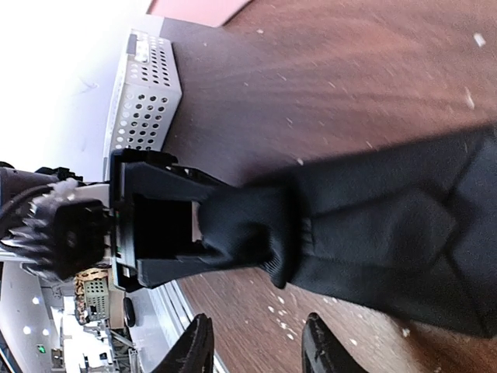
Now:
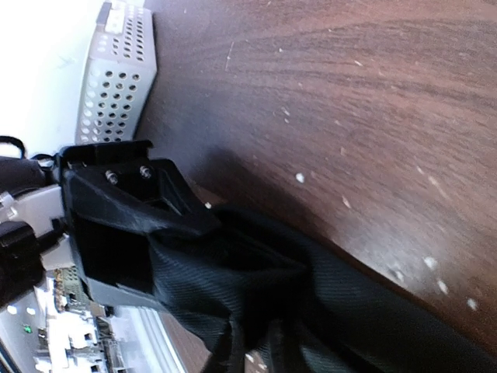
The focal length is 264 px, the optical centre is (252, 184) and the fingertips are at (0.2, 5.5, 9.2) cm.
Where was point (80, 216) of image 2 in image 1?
[145, 196]
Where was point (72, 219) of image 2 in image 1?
[132, 202]
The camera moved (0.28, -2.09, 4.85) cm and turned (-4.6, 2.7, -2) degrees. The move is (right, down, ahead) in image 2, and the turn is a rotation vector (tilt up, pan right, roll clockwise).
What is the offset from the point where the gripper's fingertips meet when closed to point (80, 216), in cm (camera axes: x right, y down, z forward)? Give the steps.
In image 1: (145, 196)
Lens distortion: too large to triangulate
Depth: about 11.2 cm
Right of the camera: about -8.6 cm
Down from the camera: about 1.6 cm
Offset = (right, down, depth) - fingertips = (-8.6, 1.6, 11.2) - (0.2, 5.5, 9.2) = (-8.8, -3.9, 2.0) cm
Between the fingers? no
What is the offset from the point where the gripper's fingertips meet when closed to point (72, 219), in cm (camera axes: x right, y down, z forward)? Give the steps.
In image 1: (132, 202)
Lens distortion: too large to triangulate
Depth: about 11.3 cm
Right of the camera: about -9.2 cm
Down from the camera: about 1.8 cm
Offset = (right, down, depth) - fingertips = (-9.2, 1.8, 11.3) - (0.2, 5.5, 9.2) = (-9.4, -3.7, 2.1) cm
Between the fingers? no
